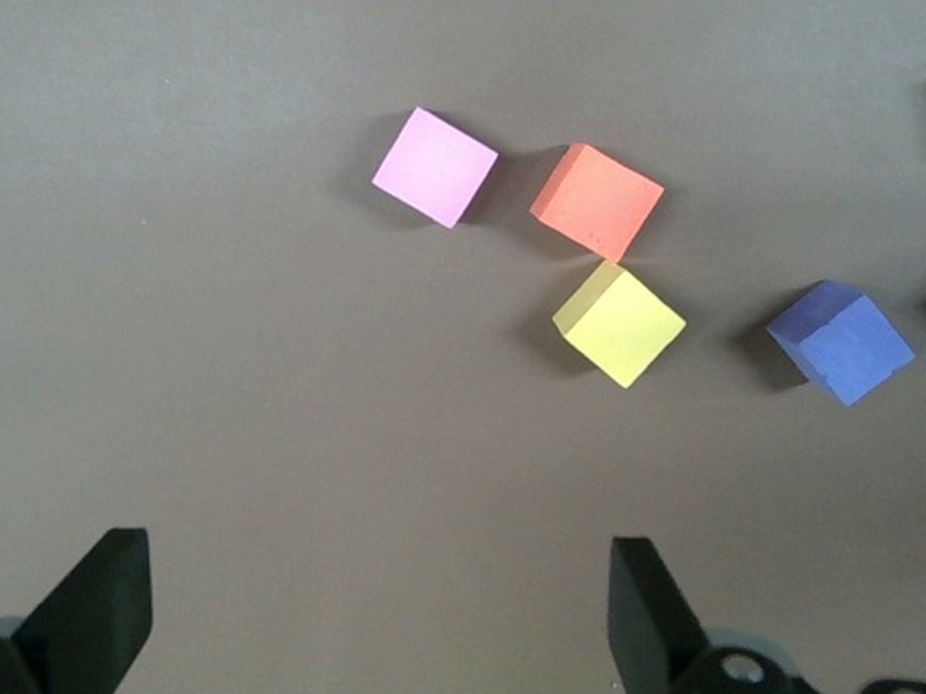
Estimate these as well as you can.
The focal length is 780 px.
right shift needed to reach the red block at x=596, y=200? Yes.
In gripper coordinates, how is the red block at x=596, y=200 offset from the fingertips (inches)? Right: 4.8 inches; up: 3.3 inches; forward: 14.6 inches.
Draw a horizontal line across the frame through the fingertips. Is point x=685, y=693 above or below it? Below.
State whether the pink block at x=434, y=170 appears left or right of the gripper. Right.
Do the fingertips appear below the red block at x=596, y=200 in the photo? Yes.
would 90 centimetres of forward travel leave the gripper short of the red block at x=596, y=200 No.
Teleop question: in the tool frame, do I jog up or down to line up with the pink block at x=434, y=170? Up.
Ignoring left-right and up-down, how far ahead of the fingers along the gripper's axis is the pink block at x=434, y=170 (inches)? Approx. 14.6 inches.
